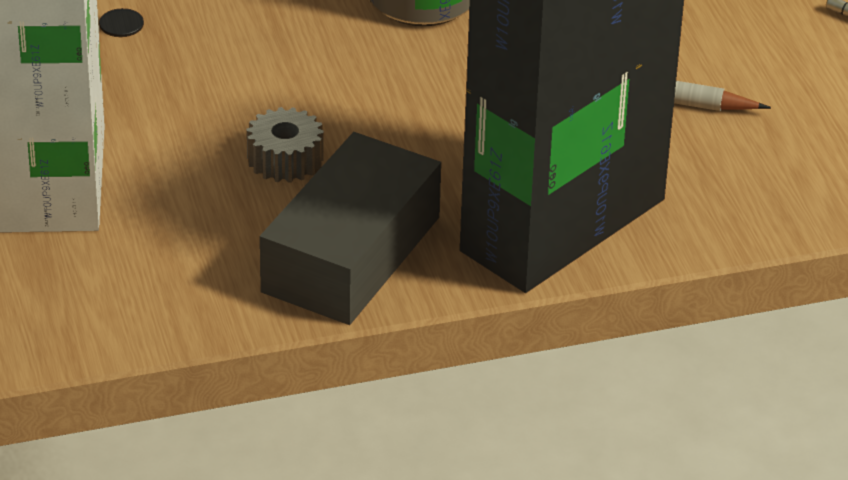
Straight-line distance, the gear at <285, 144> to the coin at <121, 22>: 0.4 ft.
Straight-line distance, the block at <350, 227> to the point at <826, 421>: 4.2 ft.
Straight-line distance, the point at <283, 326> to the point at <475, 30>: 0.5 ft.
Straight-line distance, the point at <15, 63> to the point at <455, 33>: 0.8 ft.
Straight-line distance, the point at <133, 85> to the point at <61, 34>: 0.5 ft.
From where the picture was taken, the gear at <285, 144> is about 4.2 ft away.
